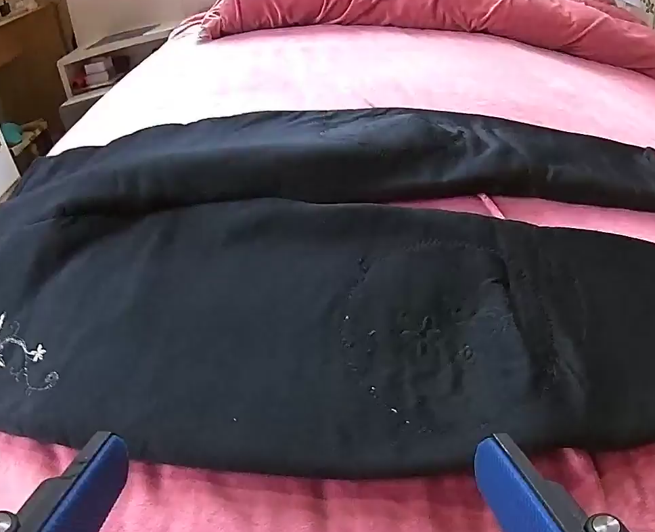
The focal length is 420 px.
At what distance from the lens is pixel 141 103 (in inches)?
22.83

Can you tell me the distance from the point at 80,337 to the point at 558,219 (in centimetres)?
38.6

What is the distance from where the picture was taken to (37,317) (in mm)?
253

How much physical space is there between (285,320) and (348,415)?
0.232 feet

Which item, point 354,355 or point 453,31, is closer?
point 354,355

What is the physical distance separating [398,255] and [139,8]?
1.807 metres

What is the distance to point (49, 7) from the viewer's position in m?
1.326

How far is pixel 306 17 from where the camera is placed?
0.925 meters

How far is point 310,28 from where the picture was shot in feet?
3.000

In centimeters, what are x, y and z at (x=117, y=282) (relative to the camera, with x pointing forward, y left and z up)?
(27.2, 14.9, -0.9)

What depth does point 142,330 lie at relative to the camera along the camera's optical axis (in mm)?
242

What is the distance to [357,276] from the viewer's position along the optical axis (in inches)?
10.56

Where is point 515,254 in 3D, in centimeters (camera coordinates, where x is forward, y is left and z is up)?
(27.9, -13.5, 1.0)

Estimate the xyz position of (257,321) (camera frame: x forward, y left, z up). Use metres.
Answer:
(0.246, 0.042, -0.033)

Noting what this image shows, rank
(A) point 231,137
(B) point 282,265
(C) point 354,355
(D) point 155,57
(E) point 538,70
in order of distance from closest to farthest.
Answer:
(C) point 354,355 < (B) point 282,265 < (A) point 231,137 < (E) point 538,70 < (D) point 155,57

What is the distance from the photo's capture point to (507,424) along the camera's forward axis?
0.193 meters

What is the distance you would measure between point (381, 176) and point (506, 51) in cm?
74.3

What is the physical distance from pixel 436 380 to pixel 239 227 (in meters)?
0.174

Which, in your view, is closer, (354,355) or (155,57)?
(354,355)

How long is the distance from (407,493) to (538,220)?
24.9 centimetres

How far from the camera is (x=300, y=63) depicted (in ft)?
2.161

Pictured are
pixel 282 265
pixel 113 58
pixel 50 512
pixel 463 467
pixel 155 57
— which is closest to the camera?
pixel 50 512
